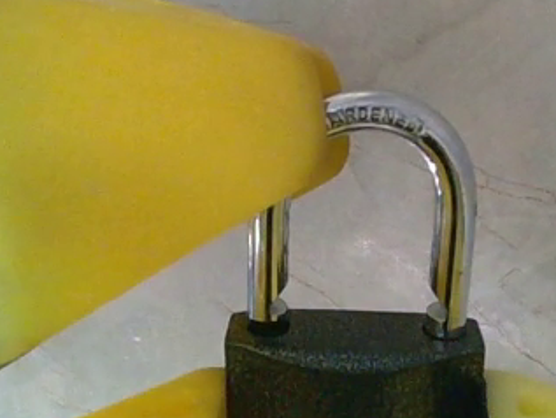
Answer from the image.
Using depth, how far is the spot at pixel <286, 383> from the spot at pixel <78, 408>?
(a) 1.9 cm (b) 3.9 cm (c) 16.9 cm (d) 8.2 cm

c

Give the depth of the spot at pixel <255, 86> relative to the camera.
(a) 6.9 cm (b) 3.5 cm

a

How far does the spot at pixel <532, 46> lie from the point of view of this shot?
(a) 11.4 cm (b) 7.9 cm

a

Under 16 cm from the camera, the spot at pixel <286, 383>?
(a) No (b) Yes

b

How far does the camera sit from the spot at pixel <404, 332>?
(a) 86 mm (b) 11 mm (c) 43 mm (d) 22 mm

a

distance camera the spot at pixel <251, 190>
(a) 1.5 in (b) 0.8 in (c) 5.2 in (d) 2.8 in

d

